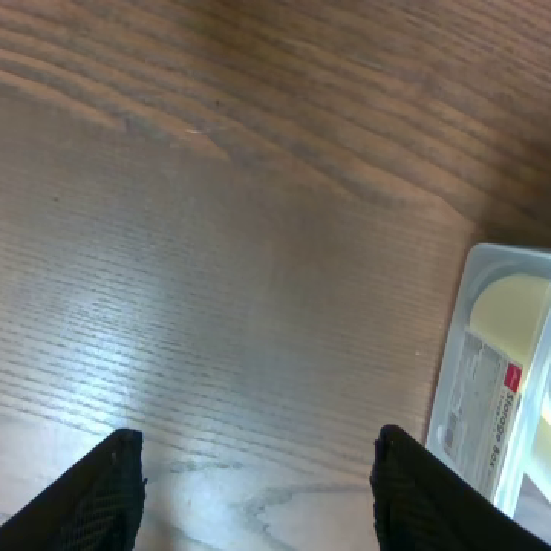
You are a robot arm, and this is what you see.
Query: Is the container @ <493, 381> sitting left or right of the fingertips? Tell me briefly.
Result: Relative to the end effector, the container @ <493, 381> falls on the right.
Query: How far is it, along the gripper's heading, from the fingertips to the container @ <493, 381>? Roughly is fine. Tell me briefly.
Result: Looking down the gripper's axis, the fingertips are behind the container @ <493, 381> by 0.13 metres.
